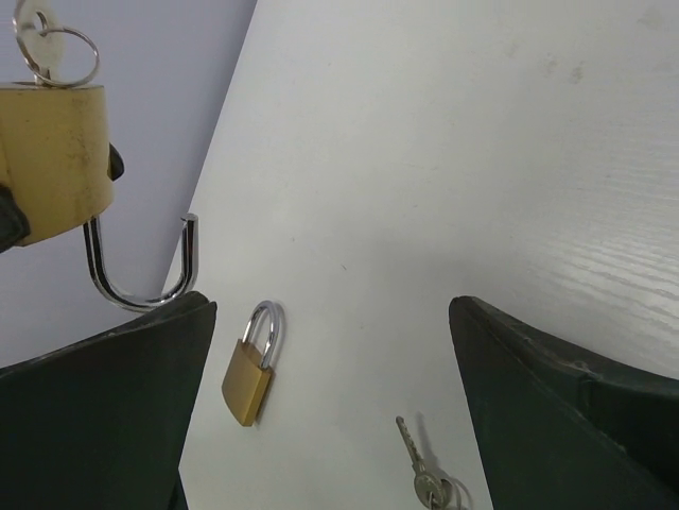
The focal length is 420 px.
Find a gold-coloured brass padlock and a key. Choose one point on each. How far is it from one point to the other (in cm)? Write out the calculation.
Gold-coloured brass padlock: at (53, 128), depth ≈ 10.9 cm
Key: at (432, 491), depth ≈ 19.4 cm
Offset across the image ≈ 18.9 cm
Depth offset = 19.4 - 10.9 = 8.5 cm
Straight-line distance = √(offset across the image² + depth offset²) = √(18.9² + 8.5²) = 20.7 cm
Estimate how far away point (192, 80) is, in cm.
71.1
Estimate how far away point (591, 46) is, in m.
0.189
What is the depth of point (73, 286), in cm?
70.2
